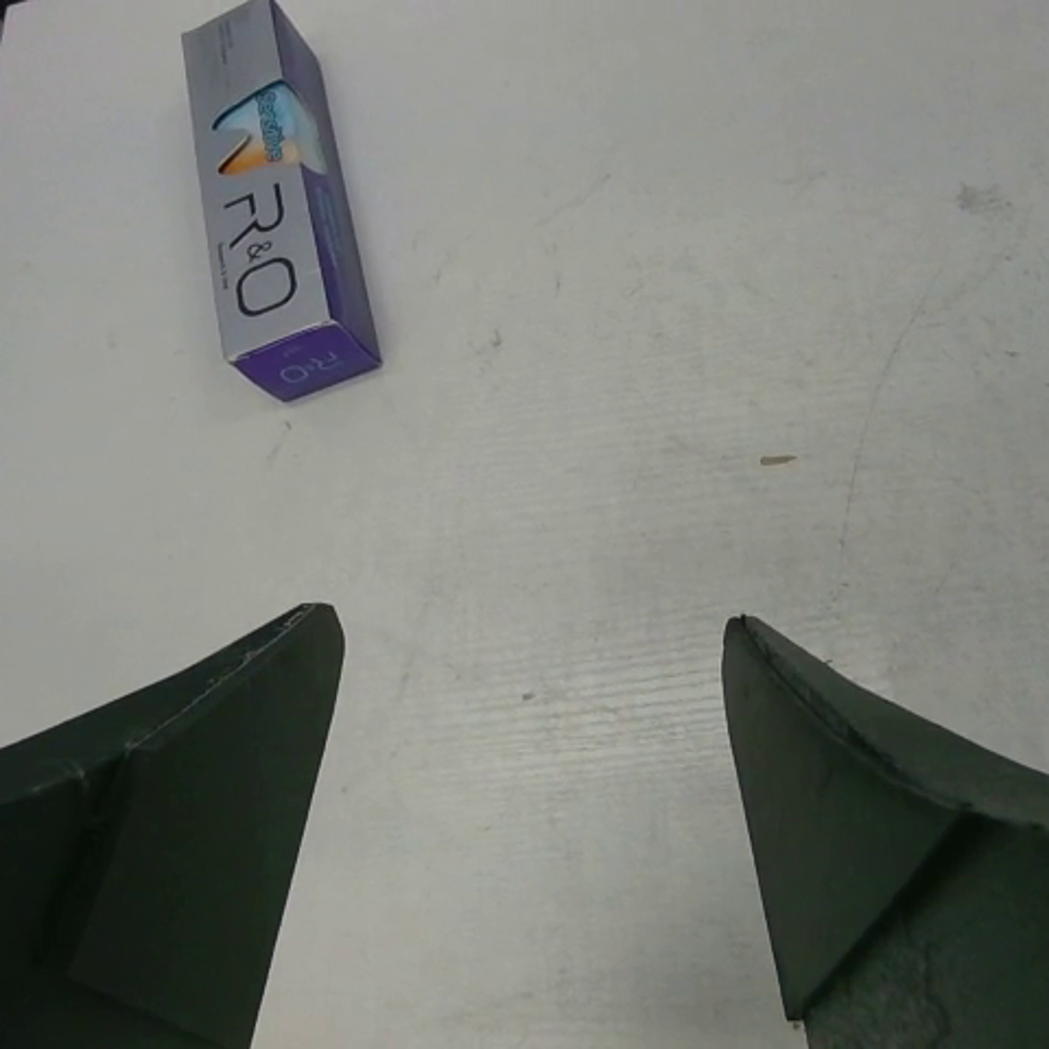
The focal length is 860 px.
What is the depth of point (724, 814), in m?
0.279
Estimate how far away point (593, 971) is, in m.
0.273
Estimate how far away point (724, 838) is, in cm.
27.7
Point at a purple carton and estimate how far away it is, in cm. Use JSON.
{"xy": [287, 267], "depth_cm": 33.8}
